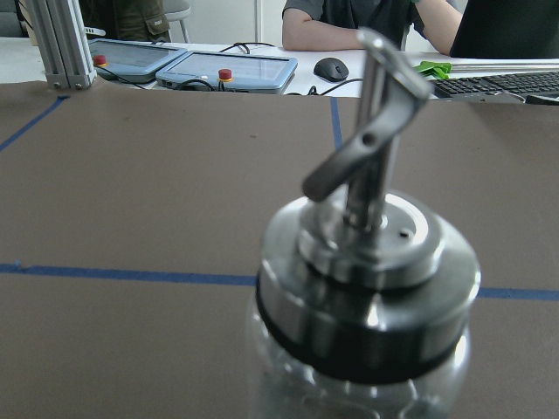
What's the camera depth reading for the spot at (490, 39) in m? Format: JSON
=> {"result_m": 0.685}
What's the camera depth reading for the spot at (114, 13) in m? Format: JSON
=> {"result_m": 1.504}
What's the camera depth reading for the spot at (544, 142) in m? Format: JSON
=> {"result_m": 0.525}
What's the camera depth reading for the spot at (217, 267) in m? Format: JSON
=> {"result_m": 0.323}
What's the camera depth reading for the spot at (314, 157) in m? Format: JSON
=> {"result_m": 0.475}
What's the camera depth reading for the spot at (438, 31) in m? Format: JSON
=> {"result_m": 1.171}
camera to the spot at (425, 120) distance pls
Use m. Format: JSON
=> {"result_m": 0.573}
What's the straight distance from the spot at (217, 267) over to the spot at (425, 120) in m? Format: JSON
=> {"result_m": 0.397}
